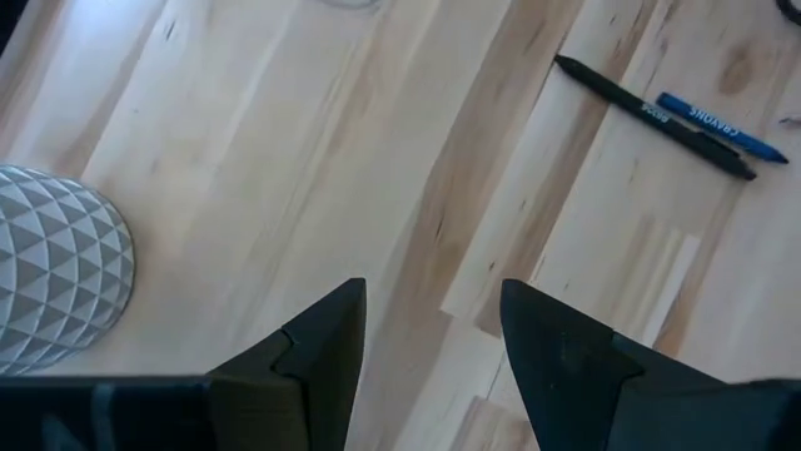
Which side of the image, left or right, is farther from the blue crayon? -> left
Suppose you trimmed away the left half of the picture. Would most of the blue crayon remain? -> yes
